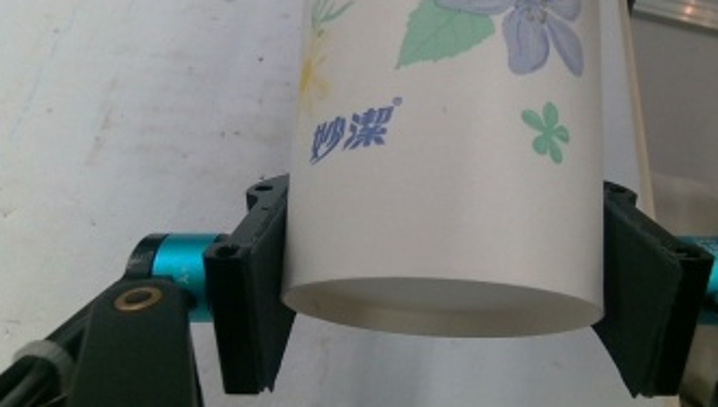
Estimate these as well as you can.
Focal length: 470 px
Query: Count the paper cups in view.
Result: One
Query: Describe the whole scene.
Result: A white paper cup with a floral print and blue Chinese characters is held upside down or tilted between two black gripper jaws. Bright blue metallic parts connect to the jaws on either side. Behind it is a pale, slightly marked surface, with a darker area at the right.
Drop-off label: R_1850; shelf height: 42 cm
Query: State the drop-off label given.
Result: R_1850
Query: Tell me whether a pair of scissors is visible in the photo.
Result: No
Query: how far away is the flowered paper cup located at (453, 148) from the camera in this shot
Reply in plain English.
Result: It's roughly 0.057 meters from the lens.
